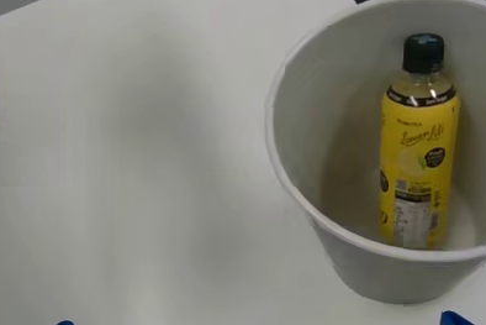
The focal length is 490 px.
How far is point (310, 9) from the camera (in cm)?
69.7
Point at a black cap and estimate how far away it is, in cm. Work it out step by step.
Position in the image: (422, 53)
Opposite edges: (403, 53), (443, 53)
Apparent size = 443 - 403 = 40 px
Physical size ≈ 3.0 cm
Depth = focal length · physical size / apparent size = 490 · 3.0 / 40 = 36.8 cm
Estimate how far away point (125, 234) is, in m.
0.58
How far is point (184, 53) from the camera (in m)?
0.70
